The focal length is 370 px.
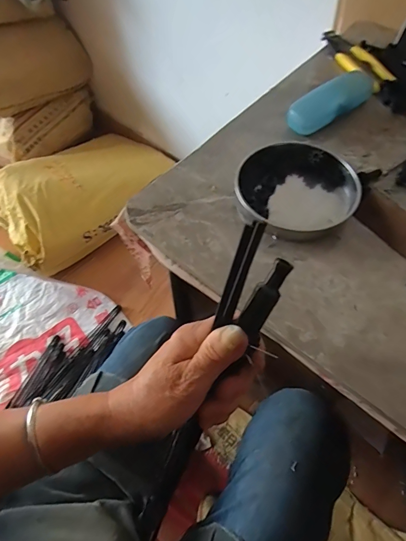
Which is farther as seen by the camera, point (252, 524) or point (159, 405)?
point (252, 524)

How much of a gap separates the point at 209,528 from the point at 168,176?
17.25 inches

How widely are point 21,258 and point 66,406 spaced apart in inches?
40.58

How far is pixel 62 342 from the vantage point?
1182 millimetres

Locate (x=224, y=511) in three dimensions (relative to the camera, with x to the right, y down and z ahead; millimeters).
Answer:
(27, 294, 445)

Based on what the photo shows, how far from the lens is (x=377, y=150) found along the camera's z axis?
499mm

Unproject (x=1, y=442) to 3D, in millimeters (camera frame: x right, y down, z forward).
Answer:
(-145, 124, 264)

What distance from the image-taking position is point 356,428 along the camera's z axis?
3.232ft

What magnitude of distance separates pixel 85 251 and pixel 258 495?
1053mm

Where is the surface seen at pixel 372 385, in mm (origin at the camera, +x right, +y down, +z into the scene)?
(152, 103, 328)

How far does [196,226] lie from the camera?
1.398 ft

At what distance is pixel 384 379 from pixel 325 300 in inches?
3.55

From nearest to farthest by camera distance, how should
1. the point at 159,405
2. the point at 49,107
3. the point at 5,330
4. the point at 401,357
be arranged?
the point at 159,405, the point at 401,357, the point at 5,330, the point at 49,107

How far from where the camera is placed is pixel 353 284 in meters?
0.390

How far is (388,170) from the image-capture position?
477 mm

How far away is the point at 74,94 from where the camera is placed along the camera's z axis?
5.004 feet

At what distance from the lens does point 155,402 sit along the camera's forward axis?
0.251 metres

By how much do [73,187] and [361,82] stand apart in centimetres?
99.7

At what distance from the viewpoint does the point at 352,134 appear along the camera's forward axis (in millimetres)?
518

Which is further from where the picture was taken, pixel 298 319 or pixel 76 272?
pixel 76 272

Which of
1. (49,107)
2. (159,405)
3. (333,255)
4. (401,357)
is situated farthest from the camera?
(49,107)

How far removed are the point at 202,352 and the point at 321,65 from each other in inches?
23.39

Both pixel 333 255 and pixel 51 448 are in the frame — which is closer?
pixel 51 448
